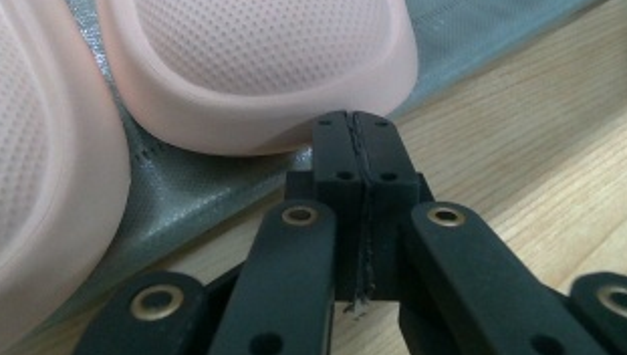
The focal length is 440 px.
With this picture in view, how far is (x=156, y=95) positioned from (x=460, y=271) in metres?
0.079

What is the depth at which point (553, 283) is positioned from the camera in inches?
4.88

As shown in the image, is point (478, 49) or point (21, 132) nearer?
point (21, 132)

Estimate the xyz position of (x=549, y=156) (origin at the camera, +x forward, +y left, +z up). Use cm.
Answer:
(14.3, -7.8, 0.7)

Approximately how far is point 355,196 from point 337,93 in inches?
1.65

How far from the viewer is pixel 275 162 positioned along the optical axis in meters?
0.122

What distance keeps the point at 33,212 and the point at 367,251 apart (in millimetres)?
63

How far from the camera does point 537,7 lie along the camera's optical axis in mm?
166

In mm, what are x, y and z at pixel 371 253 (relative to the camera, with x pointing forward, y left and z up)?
(80, -11, -14)

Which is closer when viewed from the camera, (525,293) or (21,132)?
(525,293)

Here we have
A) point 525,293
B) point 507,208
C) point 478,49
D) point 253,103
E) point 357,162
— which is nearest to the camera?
point 525,293

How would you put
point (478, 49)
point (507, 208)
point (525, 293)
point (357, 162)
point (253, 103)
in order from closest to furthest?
point (525, 293)
point (357, 162)
point (253, 103)
point (507, 208)
point (478, 49)

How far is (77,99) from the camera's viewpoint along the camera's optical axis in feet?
0.319

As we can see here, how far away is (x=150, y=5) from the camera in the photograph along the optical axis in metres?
0.108

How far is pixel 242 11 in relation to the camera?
111 millimetres

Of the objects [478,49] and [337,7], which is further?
[478,49]

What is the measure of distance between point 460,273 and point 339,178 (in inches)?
1.06

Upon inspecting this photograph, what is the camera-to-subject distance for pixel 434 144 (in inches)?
5.50

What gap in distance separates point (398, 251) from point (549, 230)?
7.6cm

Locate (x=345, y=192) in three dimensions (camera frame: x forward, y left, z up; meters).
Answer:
(0.077, -0.006, -0.003)

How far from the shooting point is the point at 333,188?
0.077 metres

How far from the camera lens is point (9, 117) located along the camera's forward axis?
9.0 cm

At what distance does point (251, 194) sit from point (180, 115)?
29 mm
